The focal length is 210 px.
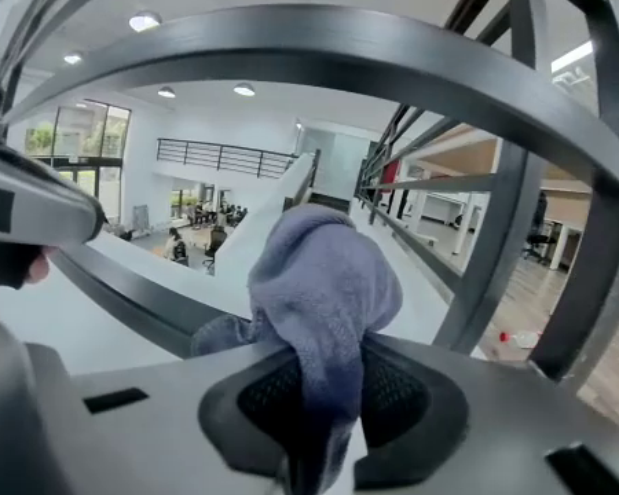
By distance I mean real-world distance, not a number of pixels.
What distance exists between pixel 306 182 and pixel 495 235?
569.9 centimetres

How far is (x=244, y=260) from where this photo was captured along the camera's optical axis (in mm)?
3127

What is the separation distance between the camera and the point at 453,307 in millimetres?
293

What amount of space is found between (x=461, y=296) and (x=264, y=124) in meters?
7.43

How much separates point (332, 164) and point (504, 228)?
8.09 metres

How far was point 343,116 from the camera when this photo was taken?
17.875 ft

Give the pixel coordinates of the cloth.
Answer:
(314, 282)

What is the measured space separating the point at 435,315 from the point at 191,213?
11.96m

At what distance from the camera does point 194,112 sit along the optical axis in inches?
252.59

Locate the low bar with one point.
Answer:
(127, 296)

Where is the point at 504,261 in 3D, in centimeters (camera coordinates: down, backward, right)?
(2.5, -21.2, 26.0)

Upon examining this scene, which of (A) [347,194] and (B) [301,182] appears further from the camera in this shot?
(A) [347,194]

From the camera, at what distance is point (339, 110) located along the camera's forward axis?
5.42 meters

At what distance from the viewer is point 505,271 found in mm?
215

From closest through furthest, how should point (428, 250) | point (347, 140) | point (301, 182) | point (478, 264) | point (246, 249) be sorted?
1. point (478, 264)
2. point (428, 250)
3. point (246, 249)
4. point (301, 182)
5. point (347, 140)

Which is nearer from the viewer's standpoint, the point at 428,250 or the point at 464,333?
the point at 464,333

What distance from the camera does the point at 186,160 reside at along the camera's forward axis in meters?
6.85

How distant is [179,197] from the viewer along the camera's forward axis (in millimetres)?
9620

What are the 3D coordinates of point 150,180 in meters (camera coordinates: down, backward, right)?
(-2.529, -7.208, -6.459)
